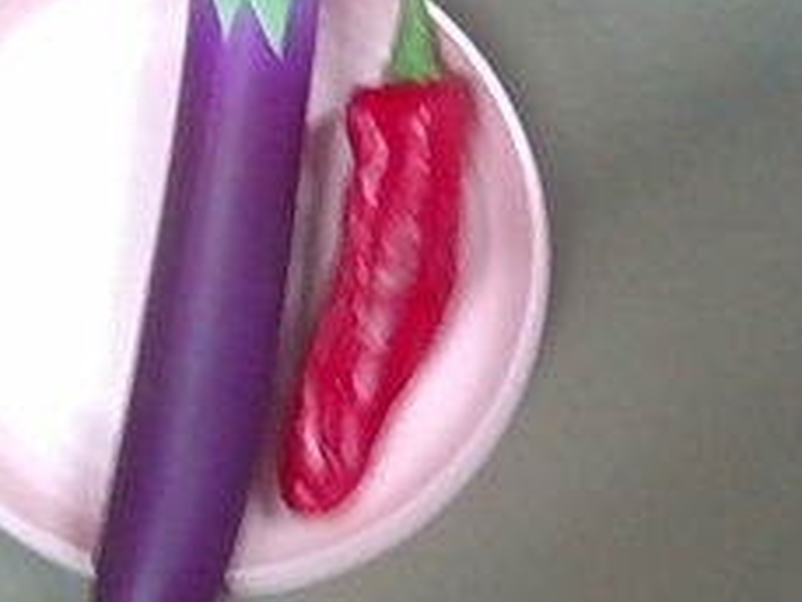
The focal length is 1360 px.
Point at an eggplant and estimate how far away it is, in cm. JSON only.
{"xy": [201, 404], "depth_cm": 36.9}
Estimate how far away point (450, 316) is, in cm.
42.2
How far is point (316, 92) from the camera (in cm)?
41.9
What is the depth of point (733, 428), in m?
0.445
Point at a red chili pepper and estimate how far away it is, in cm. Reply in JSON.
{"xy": [393, 257], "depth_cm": 38.8}
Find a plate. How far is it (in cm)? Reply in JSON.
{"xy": [29, 127], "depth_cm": 40.6}
